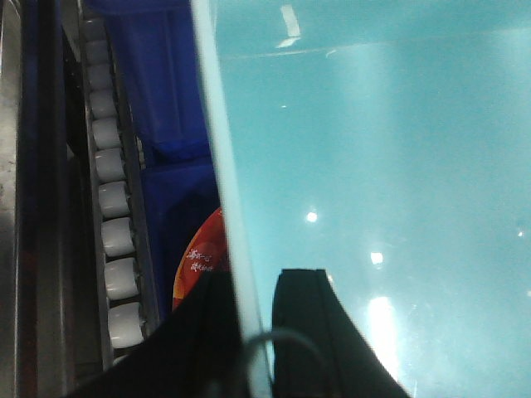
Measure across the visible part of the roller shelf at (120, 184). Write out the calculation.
Actual span ≈ 4.3 cm
Edge pixels: (91, 186), (139, 183)
Span in pixels = √((139 - 91)² + (186 - 183)²) = 48 px
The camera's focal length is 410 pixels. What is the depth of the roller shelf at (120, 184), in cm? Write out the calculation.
Depth = focal length · actual span / span in pixels = 410 · 4.3 / 48 = 36.7 cm
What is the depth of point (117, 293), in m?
0.332
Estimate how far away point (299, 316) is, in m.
0.089
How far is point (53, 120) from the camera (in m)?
0.387
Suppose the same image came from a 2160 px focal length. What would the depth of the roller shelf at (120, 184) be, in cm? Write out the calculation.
Depth = focal length · actual span / span in pixels = 2160 · 4.3 / 48 = 193.5 cm
